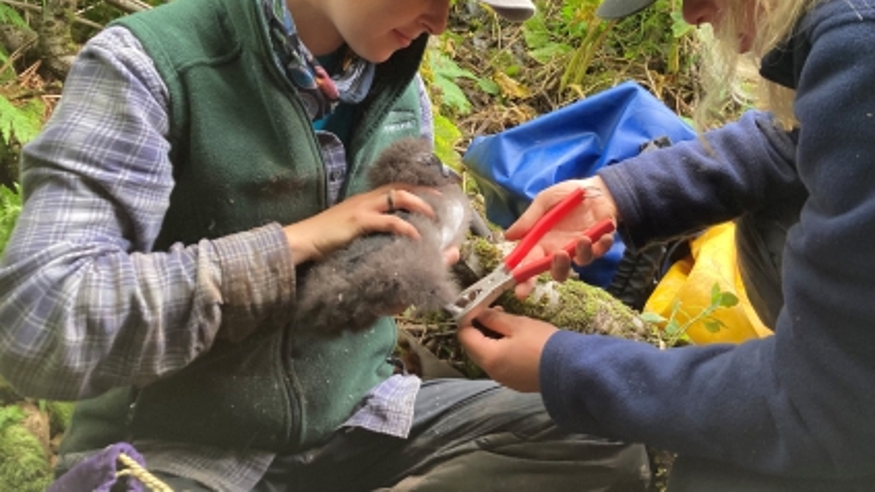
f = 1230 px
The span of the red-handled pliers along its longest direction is 0.6 feet.
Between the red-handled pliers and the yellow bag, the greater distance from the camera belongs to the yellow bag.
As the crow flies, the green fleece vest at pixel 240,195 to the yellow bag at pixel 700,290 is 2.4 feet.
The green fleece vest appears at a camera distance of 4.2 feet.
